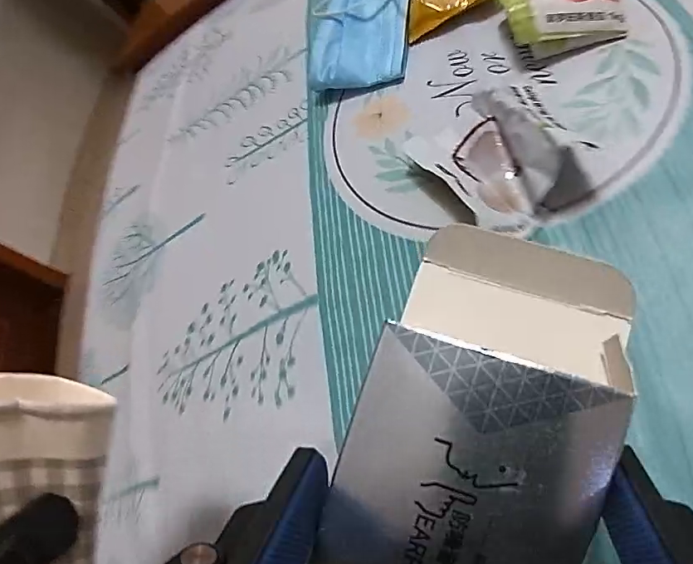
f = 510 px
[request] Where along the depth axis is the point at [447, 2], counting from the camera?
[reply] about 0.264 meters
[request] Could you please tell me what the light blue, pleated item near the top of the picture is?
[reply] It is a disposable face mask.
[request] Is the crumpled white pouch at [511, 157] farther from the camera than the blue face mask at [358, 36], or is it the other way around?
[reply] the blue face mask
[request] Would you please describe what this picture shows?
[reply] An open silver box is near a gripper's dark jaws, with a blue face mask, a torn wrapper and some colourful packets lying beyond it and part of a checked fabric item at the left edge.
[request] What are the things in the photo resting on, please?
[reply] They are on a table covered with a white and teal cloth printed with leafy plant designs.
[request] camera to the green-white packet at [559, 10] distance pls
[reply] about 0.203 meters
